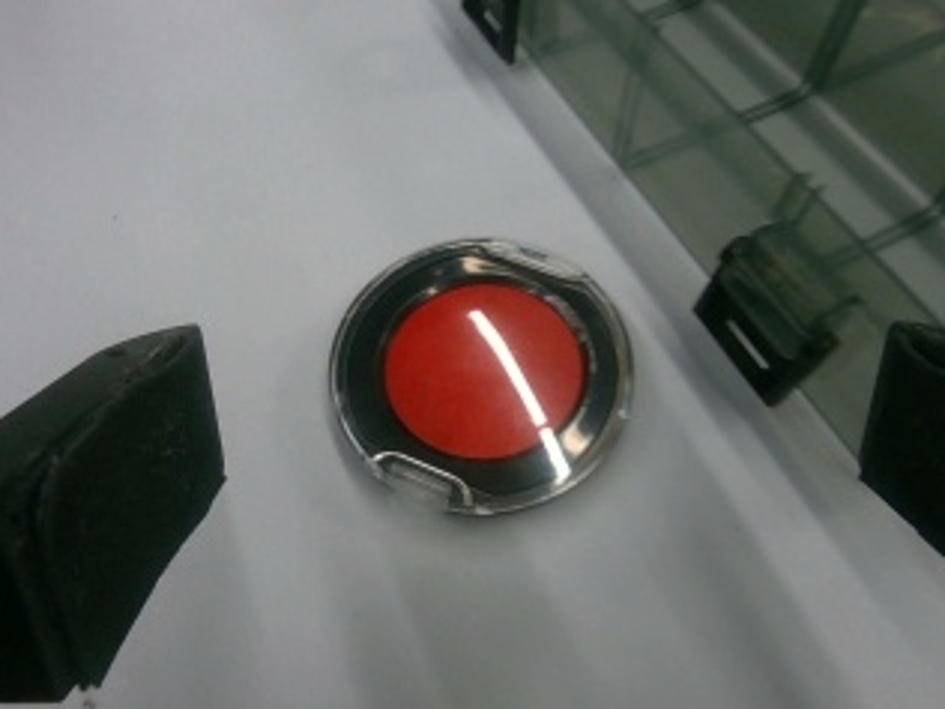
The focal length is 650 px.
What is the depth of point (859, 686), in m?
0.111
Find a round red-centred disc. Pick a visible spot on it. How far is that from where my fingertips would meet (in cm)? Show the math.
Where the fingertips would meet: pixel (543, 396), depth ≈ 11.2 cm
Round red-centred disc: pixel (485, 366), depth ≈ 13.3 cm
Ahead = object depth − fingertip depth = 13.3 − 11.2 = 2.1 cm
Right of the fingertips ≈ -1.0 cm
Down from the fingertips ≈ -0.5 cm
Total distance = √(ahead² + right² + down²) = √(2.1² + (-1.0)² + (-0.5)²) = 2.4 cm
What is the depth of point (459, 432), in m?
0.127
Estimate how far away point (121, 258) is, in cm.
15.7
